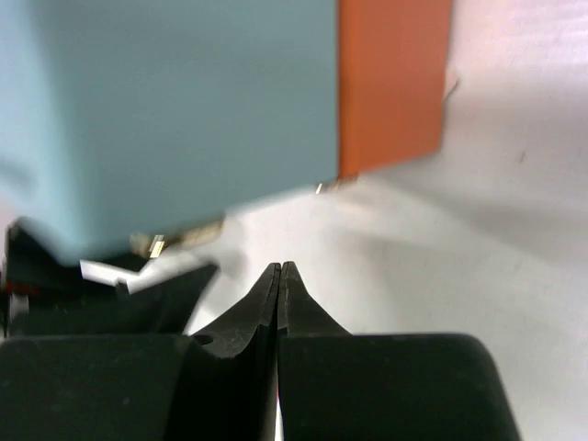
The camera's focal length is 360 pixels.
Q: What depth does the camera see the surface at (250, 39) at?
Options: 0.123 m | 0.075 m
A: 0.075 m
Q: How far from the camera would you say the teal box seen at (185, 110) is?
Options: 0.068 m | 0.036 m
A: 0.068 m
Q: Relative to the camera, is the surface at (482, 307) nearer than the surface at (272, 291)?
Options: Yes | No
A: No
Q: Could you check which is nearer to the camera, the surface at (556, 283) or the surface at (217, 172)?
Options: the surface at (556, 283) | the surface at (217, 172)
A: the surface at (217, 172)
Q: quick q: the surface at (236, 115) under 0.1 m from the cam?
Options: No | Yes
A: Yes
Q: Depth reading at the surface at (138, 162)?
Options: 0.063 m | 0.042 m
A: 0.063 m
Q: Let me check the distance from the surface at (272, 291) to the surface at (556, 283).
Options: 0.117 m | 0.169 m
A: 0.117 m
